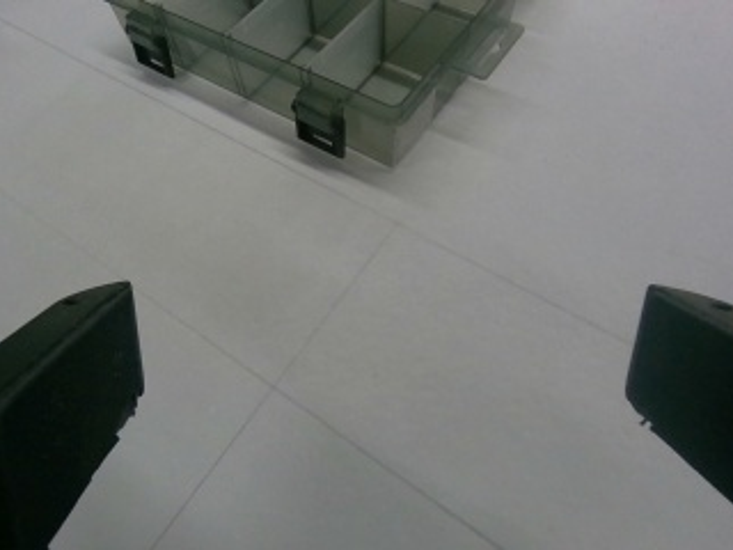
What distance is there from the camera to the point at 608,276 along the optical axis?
217mm

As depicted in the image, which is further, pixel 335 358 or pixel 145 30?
pixel 145 30

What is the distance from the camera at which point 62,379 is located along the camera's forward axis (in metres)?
0.064

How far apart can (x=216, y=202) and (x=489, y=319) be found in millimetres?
140

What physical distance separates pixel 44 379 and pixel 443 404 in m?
0.155

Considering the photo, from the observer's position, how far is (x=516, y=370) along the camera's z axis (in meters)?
0.199

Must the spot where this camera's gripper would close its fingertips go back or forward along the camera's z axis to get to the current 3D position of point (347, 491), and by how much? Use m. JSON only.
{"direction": "forward", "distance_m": 0.068}

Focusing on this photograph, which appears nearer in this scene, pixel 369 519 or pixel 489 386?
pixel 369 519

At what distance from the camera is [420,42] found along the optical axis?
26.1cm

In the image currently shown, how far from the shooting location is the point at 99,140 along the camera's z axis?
10.38 inches

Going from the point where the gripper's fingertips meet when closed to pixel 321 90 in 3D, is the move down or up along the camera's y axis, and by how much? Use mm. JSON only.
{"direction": "up", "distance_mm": 89}

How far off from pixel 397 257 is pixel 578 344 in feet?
0.268

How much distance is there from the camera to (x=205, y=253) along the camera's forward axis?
229mm

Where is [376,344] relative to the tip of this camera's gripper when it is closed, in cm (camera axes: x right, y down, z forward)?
(0.2, 2.2, 9.3)

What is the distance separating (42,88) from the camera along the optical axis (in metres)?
0.285

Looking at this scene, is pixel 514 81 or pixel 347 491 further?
pixel 514 81

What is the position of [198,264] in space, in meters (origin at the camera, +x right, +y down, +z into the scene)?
(-0.078, -0.005, 0.226)

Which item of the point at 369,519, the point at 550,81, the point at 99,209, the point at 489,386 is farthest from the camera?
the point at 550,81

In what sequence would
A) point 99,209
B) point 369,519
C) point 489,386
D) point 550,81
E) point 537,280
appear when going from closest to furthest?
point 369,519, point 489,386, point 537,280, point 99,209, point 550,81

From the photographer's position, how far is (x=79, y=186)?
0.250m

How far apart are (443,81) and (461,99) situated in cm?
3.8

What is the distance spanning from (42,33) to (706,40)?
15.69 inches

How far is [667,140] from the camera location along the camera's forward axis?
0.822 ft

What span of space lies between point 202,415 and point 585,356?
15.3 cm

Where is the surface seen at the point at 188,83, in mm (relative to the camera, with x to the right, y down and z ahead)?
(-103, -111, 281)

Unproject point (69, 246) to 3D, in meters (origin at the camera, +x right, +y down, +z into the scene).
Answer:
(-0.145, -0.014, 0.233)

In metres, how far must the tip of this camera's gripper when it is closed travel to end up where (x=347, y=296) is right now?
0.104
